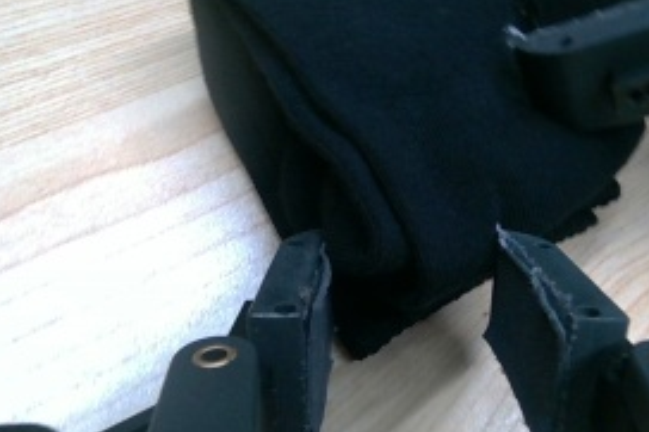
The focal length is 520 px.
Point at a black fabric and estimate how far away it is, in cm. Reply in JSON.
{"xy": [399, 149], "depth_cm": 8.8}
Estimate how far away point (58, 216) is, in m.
0.111
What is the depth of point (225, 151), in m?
0.128
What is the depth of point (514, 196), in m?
0.096
